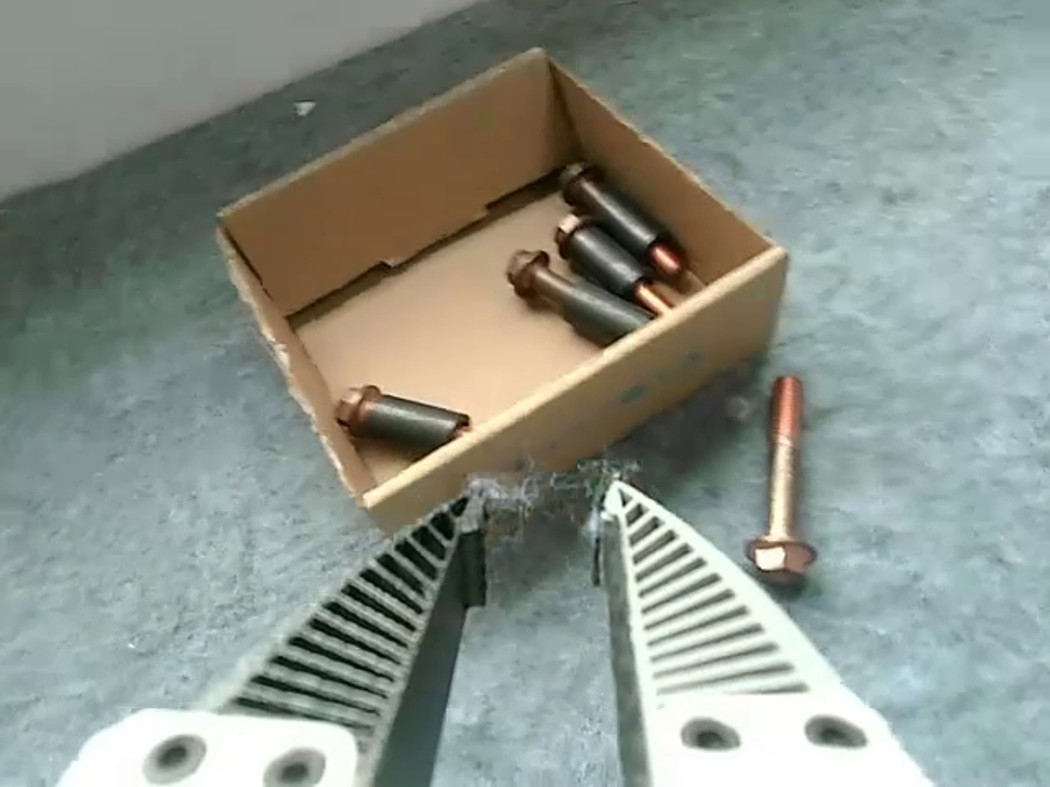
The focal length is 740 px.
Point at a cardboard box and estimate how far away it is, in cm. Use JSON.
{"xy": [369, 254], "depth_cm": 31.5}
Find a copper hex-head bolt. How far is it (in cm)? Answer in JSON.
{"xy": [778, 553], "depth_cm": 21.6}
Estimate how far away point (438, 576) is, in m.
0.105
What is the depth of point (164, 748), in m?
0.070
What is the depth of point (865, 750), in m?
0.070
